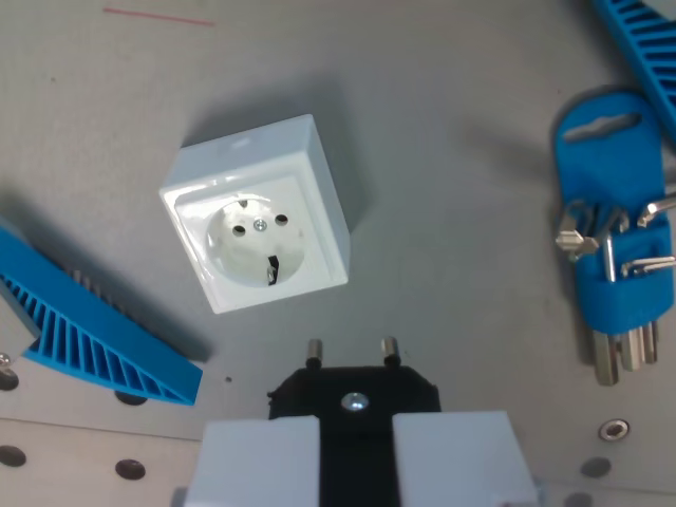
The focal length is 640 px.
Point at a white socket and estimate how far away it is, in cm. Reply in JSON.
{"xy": [249, 198], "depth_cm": 24.8}
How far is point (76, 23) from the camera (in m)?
0.267
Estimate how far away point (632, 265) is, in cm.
29.4
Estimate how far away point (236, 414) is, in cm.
37.0
